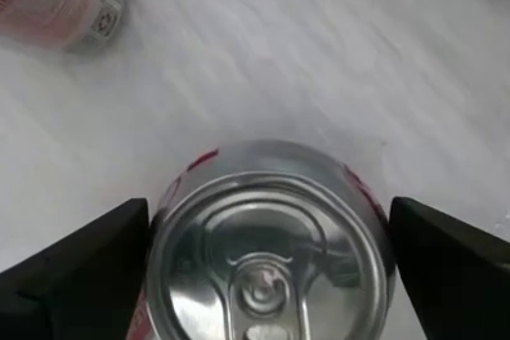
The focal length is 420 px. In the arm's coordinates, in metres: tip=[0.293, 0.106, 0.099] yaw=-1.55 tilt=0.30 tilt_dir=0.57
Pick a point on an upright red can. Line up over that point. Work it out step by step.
Upright red can: at (267, 264)
Going straight down, the gripper lands at: (272, 218)
Gap right in the image ~ 0.000 m
Gap up in the image ~ -0.006 m
Image right, in the arm's axes = (cos(yaw), sin(yaw)) = (cos(-1.55), sin(-1.55)) = (0.021, -1.000)
Image up, in the arm's axes = (-sin(yaw), cos(yaw)) = (1.000, 0.021)
Move = gap right * image right + gap up * image up = 0.000 * (0.021, -1.000) + (-0.006) * (1.000, 0.021) = (-0.006, 0.000) m
Goal = tip + move = (0.293, 0.106) + (-0.006, 0.000) = (0.287, 0.106) m
Length of the move = sqrt((-0.006)**2 + 0.000**2) = 0.006 m
Lined up already (within 0.02 m)? 0.006 < 0.02, so yes
